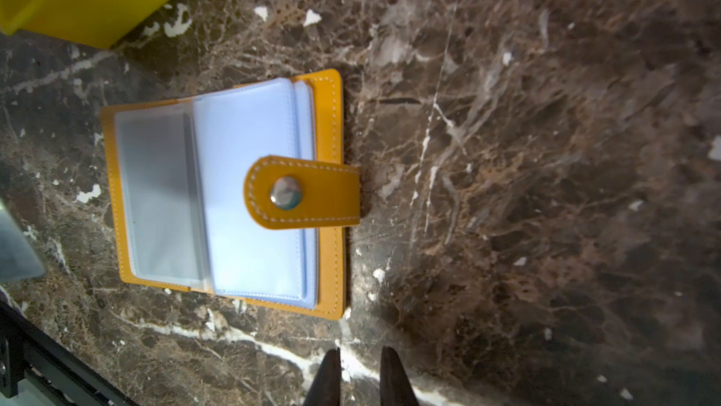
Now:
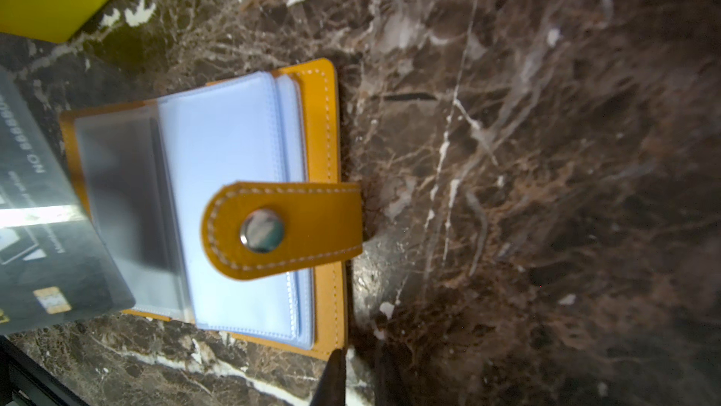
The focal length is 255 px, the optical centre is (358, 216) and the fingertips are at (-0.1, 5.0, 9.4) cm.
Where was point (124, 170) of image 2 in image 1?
[157, 157]
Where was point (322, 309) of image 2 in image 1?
[325, 274]
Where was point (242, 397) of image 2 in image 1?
[250, 360]
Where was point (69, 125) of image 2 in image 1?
[109, 118]
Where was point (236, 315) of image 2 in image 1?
[250, 280]
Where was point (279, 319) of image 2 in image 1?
[288, 282]
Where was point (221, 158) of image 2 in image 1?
[245, 147]
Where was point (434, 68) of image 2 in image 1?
[419, 79]
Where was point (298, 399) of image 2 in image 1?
[300, 358]
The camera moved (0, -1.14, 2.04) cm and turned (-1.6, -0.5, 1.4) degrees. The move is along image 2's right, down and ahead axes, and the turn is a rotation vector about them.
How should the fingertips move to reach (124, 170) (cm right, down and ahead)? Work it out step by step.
Match in image 1: (157, 157)
Lens distortion: small
Corrected for the turn = (157, 157) rotated by (1.6, 0.5, -1.4) degrees = (158, 155)
Shift in x = 158 - 124 = 34 px
Pixels from centre = 158 - 358 = -200 px
Depth = (focal length * move right - pixels from centre * move ahead) / shift = (255 * 0 - (-200) * 2.04) / 34 = (0 - (-408)) / 34 = 408 / 34 = 12.0 cm
Right of the camera = (x - centre x) * depth / focal length = (124 - 358) * 12.0 / 255 = -11.0 cm
Down from the camera = (y - centre y) * depth / focal length = (170 - 216) * 12.0 / 255 = -2.2 cm
Offset = (right, down, depth) - fingertips = (-11.0, -2.2, 12.0) - (-0.1, 5.0, 9.4) = (-10.9, -7.2, 2.6) cm
Between the fingers? no
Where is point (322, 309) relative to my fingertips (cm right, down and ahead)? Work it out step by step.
Match in image 1: (325, 274)
Lens distortion: small
Corrected for the turn = (325, 274) rotated by (1.6, 0.5, -1.4) degrees = (329, 267)
Shift in y = 267 - 309 = -42 px
Pixels from centre = 267 - 216 = 51 px
Depth = (focal length * move down - pixels from centre * move ahead) / shift = (255 * (-1.14) - 51 * 2.04) / (-42) = (-290.7 - 104.04) / (-42) = -394.74 / (-42) = 9.4 cm
Right of the camera: about -1.3 cm
Down from the camera: about 3.2 cm
Offset = (right, down, depth) - fingertips = (-1.3, 3.2, 9.4) - (-0.1, 5.0, 9.4) = (-1.2, -1.8, 0.0) cm
Between the fingers? maybe
